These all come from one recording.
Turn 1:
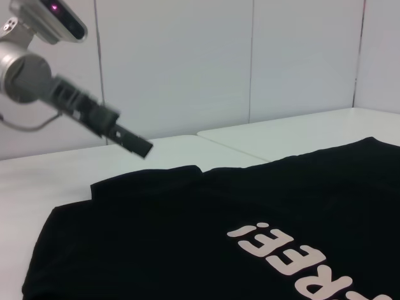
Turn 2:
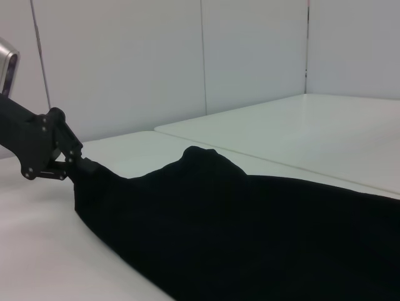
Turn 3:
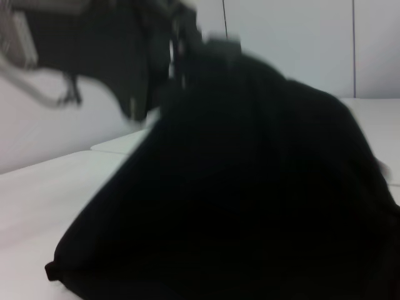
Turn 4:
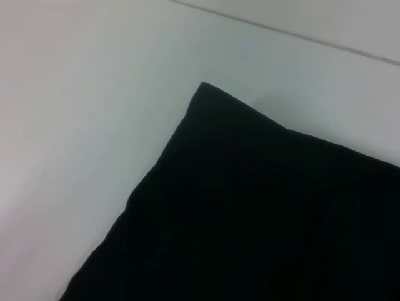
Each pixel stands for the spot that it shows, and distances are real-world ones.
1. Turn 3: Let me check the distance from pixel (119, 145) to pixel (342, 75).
Somewhere around 62 cm.
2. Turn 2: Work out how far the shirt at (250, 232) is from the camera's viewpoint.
The shirt at (250, 232) sits about 37 cm away.
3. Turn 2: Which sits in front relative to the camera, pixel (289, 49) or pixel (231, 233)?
Pixel (231, 233), by the look of it.
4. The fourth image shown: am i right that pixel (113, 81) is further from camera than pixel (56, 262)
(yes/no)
Yes.
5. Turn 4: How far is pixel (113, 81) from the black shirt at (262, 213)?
The distance is about 21 cm.
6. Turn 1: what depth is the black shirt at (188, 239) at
Around 41 cm.
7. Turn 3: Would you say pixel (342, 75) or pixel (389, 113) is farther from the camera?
Pixel (342, 75) is further.
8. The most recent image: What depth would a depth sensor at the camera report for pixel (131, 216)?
Pixel (131, 216) sits about 31 cm away.
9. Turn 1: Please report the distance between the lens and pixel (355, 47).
Depth: 114 cm.
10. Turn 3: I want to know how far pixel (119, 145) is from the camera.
Around 86 cm.
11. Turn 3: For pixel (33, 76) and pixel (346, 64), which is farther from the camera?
I think pixel (346, 64).
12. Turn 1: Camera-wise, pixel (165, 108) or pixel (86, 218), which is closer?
Closer: pixel (86, 218)
